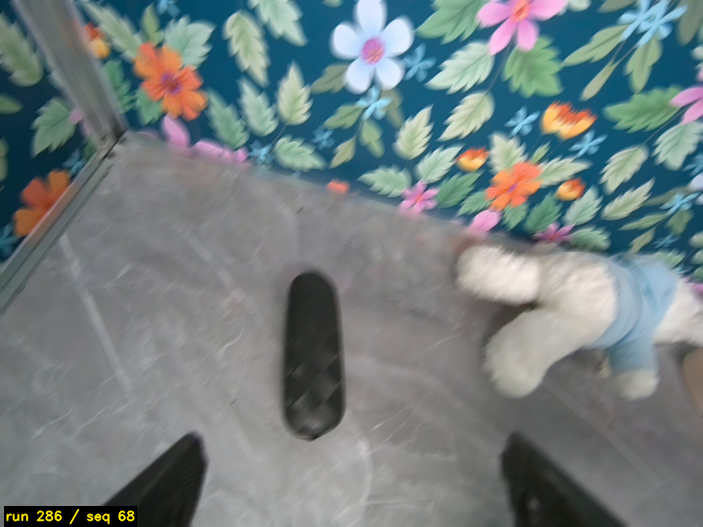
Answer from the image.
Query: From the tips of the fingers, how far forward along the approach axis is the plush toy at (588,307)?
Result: approximately 23.5 centimetres
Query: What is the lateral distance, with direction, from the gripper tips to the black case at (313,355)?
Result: left 4.6 centimetres
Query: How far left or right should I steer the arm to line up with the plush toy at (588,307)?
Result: right 26.6 centimetres
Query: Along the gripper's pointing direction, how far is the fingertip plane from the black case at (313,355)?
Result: approximately 18.2 centimetres
